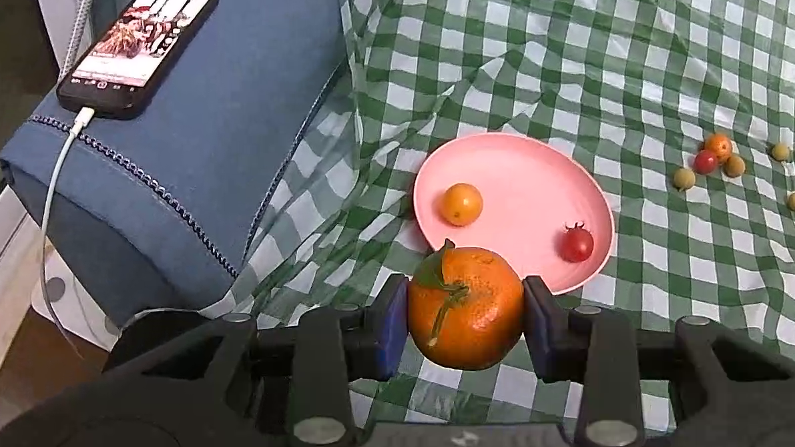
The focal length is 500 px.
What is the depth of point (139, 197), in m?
0.25
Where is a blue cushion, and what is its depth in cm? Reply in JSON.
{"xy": [201, 147], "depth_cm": 30.4}
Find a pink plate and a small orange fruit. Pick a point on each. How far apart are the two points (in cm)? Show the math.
Pink plate: at (520, 198), depth ~ 50.5 cm
Small orange fruit: at (461, 203), depth ~ 44.7 cm
Gap across the image ~ 6.0 cm
Depth gap = 50.5 - 44.7 = 5.8 cm
Total distance = sqrt(gap across the image**2 + depth gap**2) = sqrt(6.0**2 + 5.8**2) = 8.3 cm
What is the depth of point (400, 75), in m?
0.59
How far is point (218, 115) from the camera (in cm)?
32.5
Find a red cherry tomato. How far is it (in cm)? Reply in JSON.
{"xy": [577, 243], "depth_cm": 45.4}
